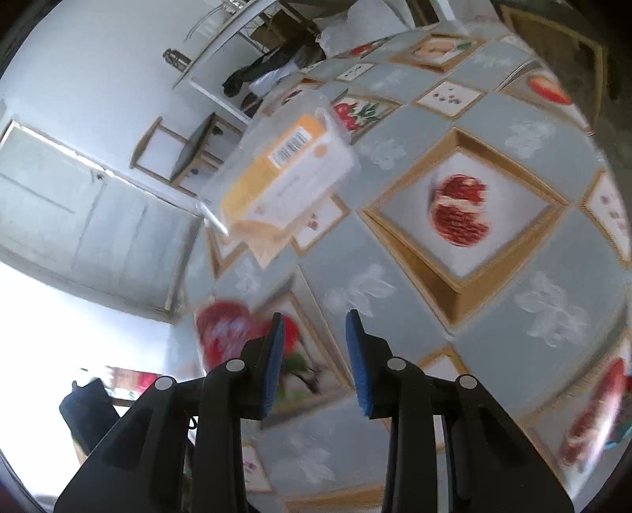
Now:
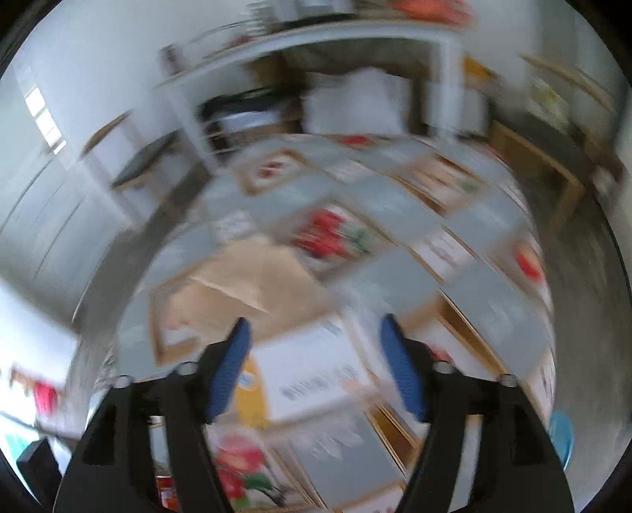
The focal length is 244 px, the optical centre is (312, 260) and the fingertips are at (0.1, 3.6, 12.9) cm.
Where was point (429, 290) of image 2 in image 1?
[442, 128]
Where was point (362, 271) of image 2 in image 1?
[374, 133]
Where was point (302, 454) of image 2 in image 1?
[334, 317]
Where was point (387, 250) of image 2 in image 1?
[395, 111]
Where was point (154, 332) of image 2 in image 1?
[212, 254]
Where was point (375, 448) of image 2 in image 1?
[410, 299]
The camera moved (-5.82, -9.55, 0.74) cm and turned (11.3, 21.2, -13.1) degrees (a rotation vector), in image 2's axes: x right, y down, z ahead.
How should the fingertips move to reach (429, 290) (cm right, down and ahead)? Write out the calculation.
Match in image 1: (442, 128)
Lens distortion: too large to triangulate
Depth ~ 23.7 cm
Right of the camera ~ 12.5 cm
Down from the camera ~ 3.2 cm
Offset = (right, down, depth) - fingertips = (12.5, 3.2, 23.7) - (0.1, 3.6, 12.9) = (12.4, -0.4, 10.8) cm
Is that point where the fingertips would close? no
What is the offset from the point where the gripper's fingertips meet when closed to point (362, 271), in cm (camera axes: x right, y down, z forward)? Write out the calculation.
Match in image 1: (374, 133)
Lens distortion: too large to triangulate
Depth ~ 26.9 cm
Right of the camera = (x - centre x) * depth / focal length = (362 - 312) * 26.9 / 244 = 5.5 cm
Down from the camera = (y - centre y) * depth / focal length = (271 - 260) * 26.9 / 244 = 1.2 cm
Offset = (right, down, depth) - fingertips = (5.5, 1.2, 26.9) - (0.1, 3.6, 12.9) = (5.4, -2.4, 14.0) cm
Is that point where the fingertips would close? no
